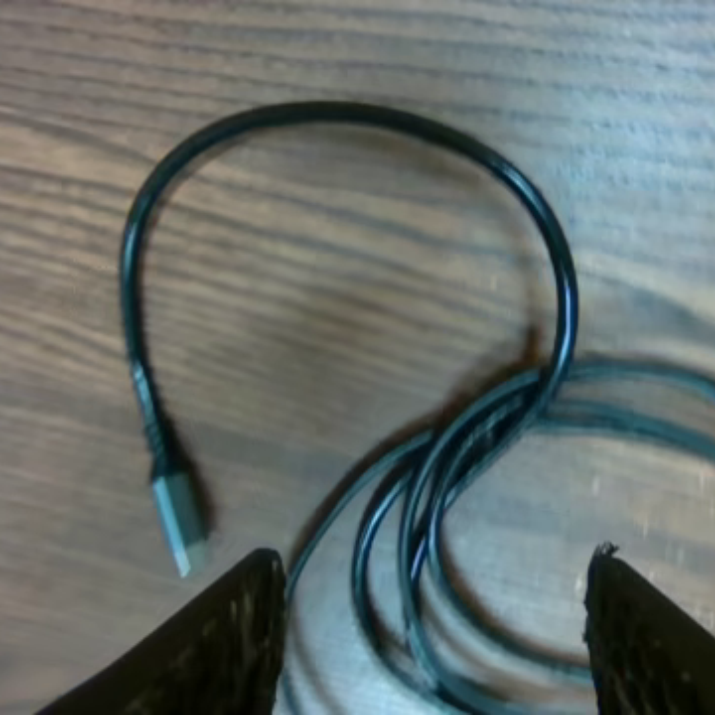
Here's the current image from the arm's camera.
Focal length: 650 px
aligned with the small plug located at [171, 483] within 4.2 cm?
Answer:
No
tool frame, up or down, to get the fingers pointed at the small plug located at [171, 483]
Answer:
Down
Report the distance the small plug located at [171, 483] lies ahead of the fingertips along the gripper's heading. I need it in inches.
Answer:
Around 3.0 in
